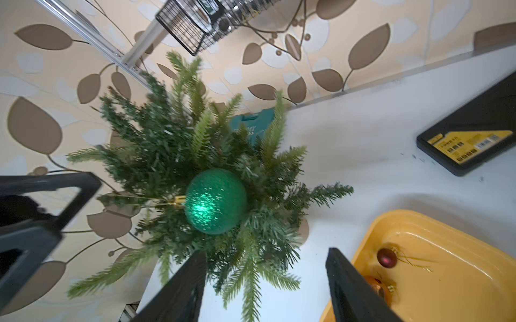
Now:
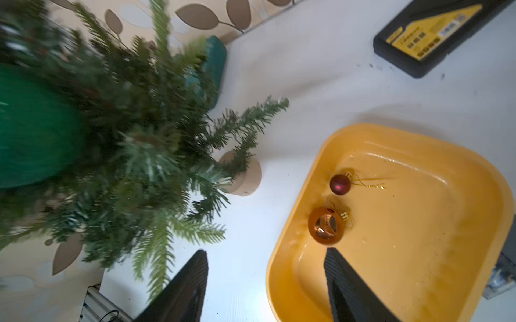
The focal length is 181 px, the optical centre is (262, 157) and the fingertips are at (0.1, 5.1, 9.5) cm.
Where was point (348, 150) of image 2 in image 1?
[394, 227]
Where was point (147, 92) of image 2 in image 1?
[269, 178]
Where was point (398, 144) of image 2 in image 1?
[443, 234]
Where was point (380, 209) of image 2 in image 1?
[426, 290]
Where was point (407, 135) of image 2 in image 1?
[450, 229]
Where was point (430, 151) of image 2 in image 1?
[473, 247]
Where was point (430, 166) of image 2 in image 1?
[474, 259]
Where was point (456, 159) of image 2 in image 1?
[499, 260]
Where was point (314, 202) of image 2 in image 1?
[362, 269]
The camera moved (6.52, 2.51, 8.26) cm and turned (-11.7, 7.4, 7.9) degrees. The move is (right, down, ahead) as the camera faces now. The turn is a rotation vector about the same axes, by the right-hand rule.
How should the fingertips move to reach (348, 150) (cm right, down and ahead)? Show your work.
Match in image 1: (394, 227)
Lens distortion: small, but non-square pixels can throw off triangulation
Depth ≈ 26.6 cm
Right of the camera = (x − centre x) × depth ÷ focal length = (348 − 262) × 26.6 ÷ 181 = 12.6 cm
Down from the camera = (y − centre y) × depth ÷ focal length = (150 − 157) × 26.6 ÷ 181 = -1.0 cm
Offset = (right, down, depth) − fingertips = (12.6, -1.0, 26.6) − (0.1, 5.1, 9.5) = (12.5, -6.1, 17.1) cm
Would closing now pinch that exact spot? no
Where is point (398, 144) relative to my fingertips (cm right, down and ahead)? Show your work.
Match in image 1: (443, 234)
Lens distortion: small, but non-square pixels can throw off triangulation
Depth ≈ 21.5 cm
Right of the camera ≈ 16.3 cm
Down from the camera ≈ -1.5 cm
Offset = (right, down, depth) − fingertips = (16.3, -1.5, 21.5) − (0.1, 5.1, 9.5) = (16.2, -6.6, 12.0) cm
Would closing now pinch that exact spot? no
